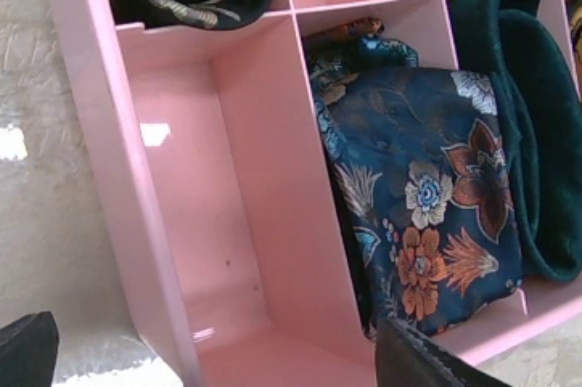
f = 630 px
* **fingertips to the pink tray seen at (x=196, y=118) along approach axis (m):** 0.11
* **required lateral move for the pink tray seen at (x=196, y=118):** left
